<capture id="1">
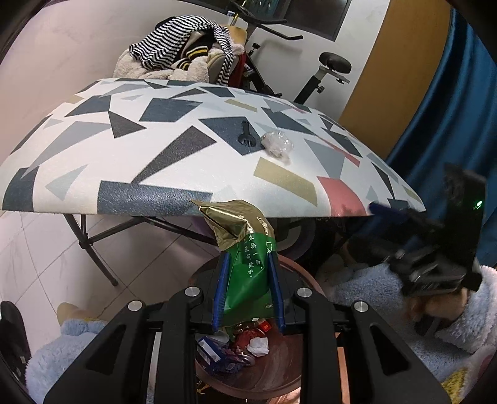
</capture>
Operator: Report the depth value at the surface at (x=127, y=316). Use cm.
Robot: 5.6 centimeters
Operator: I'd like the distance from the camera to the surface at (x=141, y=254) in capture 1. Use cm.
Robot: 59.9 centimeters
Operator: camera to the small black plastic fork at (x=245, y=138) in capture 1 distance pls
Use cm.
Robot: 29.5 centimeters
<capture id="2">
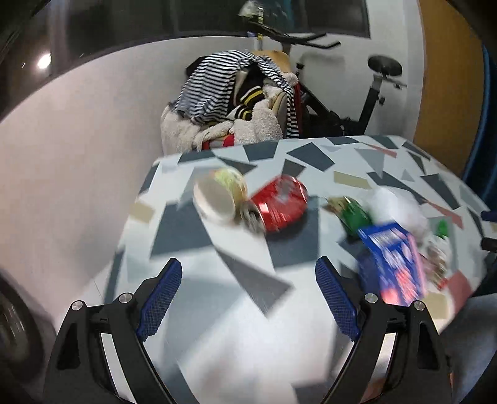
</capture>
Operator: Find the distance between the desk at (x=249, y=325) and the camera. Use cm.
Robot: 19.1 centimeters
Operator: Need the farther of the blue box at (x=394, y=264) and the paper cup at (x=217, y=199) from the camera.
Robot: The paper cup
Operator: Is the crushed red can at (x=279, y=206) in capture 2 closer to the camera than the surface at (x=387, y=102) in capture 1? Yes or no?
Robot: Yes
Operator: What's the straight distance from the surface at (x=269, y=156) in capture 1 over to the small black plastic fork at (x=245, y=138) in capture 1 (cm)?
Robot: 5.6 centimeters
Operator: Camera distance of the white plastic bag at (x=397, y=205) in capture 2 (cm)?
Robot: 22.0 centimeters
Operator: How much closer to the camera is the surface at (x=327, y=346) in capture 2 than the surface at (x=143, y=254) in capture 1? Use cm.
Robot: 44.3 centimeters
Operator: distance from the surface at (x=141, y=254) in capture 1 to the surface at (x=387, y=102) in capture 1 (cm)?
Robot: 115.9 centimeters
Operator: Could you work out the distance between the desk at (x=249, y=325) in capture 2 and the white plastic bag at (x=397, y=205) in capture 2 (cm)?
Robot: 26.3 centimeters
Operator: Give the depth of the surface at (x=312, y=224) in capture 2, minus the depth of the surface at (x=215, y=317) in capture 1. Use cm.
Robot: 23.0 centimeters
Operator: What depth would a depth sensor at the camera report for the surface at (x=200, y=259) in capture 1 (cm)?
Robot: 66.0 centimeters
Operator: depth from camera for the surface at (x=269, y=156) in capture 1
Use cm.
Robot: 27.1 centimeters
